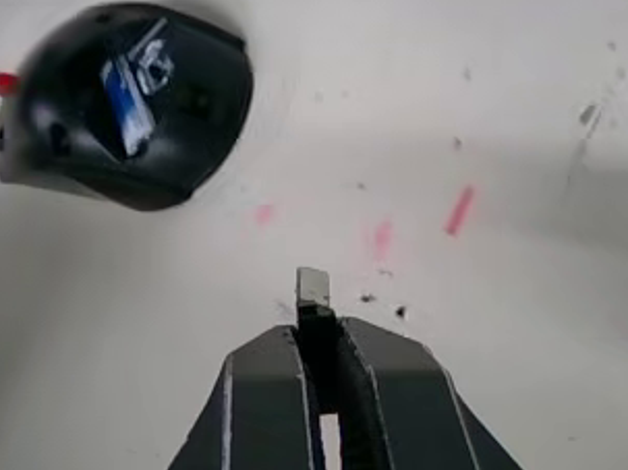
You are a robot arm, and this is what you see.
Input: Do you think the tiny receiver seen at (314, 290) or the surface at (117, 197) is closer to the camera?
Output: the tiny receiver seen at (314, 290)
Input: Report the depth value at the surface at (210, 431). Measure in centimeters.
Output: about 7.3 cm
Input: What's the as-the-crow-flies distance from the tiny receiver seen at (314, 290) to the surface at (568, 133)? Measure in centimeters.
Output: about 8.1 cm
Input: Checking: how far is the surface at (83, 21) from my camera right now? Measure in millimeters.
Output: about 249 mm
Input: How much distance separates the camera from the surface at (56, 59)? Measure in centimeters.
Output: about 24.5 cm
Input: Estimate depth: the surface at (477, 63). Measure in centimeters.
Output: about 19.0 cm
